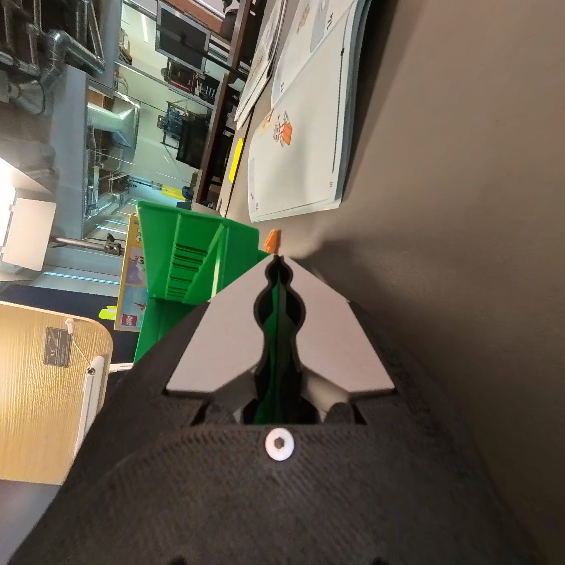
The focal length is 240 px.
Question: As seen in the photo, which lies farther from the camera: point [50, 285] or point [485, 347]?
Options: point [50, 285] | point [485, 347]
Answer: point [50, 285]

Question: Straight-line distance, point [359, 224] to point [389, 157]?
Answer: 3.1 cm

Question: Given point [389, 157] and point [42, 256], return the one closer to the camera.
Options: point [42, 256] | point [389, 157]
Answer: point [389, 157]

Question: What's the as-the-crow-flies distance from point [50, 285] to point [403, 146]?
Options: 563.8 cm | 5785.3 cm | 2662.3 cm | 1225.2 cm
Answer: 563.8 cm

